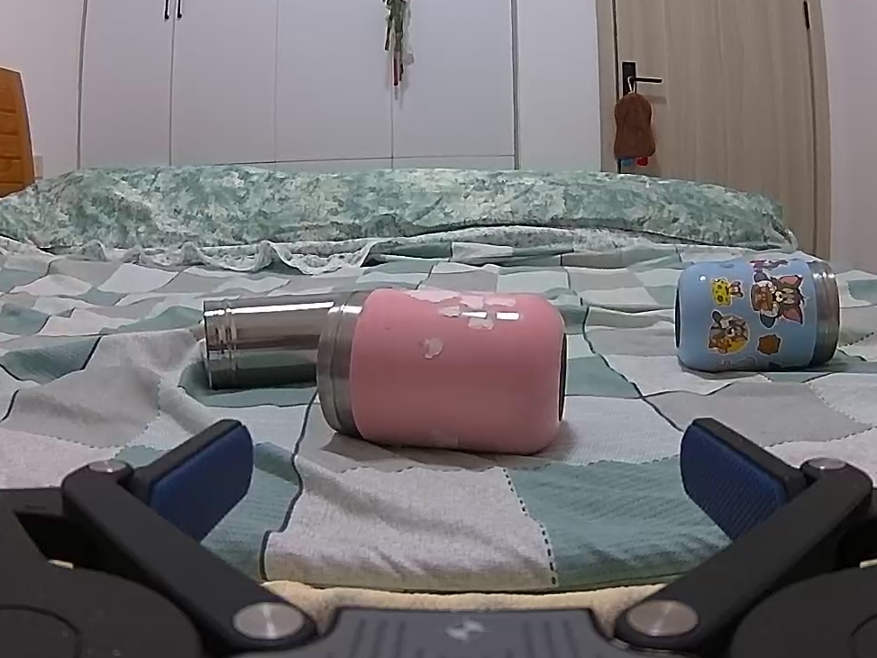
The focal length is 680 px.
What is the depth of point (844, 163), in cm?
228.0
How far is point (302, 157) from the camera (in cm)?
234.5
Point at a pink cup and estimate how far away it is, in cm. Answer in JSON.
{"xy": [428, 367], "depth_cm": 31.2}
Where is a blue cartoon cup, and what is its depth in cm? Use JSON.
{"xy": [749, 310], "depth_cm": 44.0}
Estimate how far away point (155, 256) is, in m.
1.070
